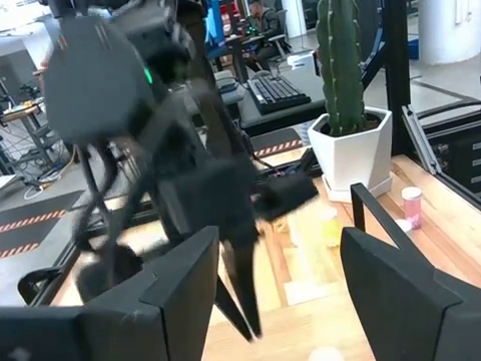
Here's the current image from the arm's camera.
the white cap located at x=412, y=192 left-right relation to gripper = right
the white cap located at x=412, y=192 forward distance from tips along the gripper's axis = 14 in
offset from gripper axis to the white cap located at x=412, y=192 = right 9 in; down 5 in
